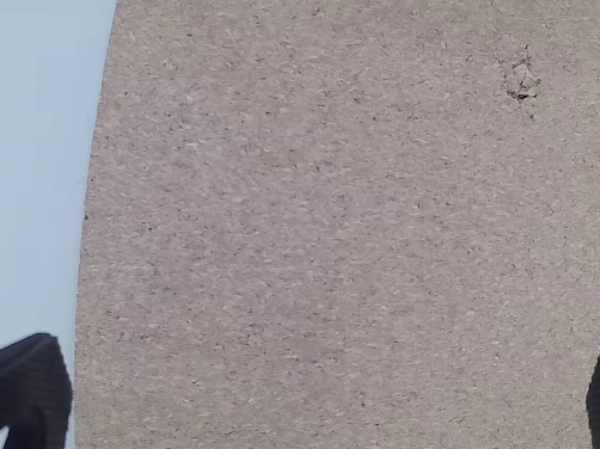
Input: Compute the depth of point (587, 186) in camera coordinates. Give it in m. Just the number.
Output: 0.183
Input: Tell me the distance between the camera and point (577, 422). Give it in m. Just the number.
Output: 0.185
Input: How far does the camera sit from point (461, 326) (m)? Just the number.
Output: 0.182
Input: How much distance lies between point (391, 161) and point (450, 105), point to point (m)? Just the number.
Output: 0.024
Input: What is the depth value of point (450, 105) (m)? Just the number.
Output: 0.180
Input: Is point (391, 161) less than 0.33 metres away from where the picture was taken? (Y/N)
Output: Y
Input: Compute the depth of point (588, 117) in camera coordinates. Give it in m. Just the number.
Output: 0.182
